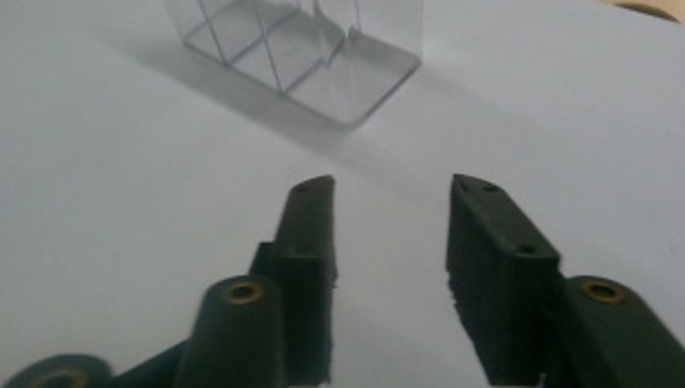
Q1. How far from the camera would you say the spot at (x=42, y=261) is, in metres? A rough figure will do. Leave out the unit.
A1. 0.19

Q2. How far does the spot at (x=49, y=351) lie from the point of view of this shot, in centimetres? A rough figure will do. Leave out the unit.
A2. 17

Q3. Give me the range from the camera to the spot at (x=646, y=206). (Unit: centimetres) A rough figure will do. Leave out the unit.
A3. 17

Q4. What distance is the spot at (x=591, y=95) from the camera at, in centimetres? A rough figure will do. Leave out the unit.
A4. 21

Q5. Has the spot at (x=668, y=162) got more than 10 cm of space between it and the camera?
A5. Yes.

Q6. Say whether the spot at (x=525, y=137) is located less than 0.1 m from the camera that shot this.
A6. No.

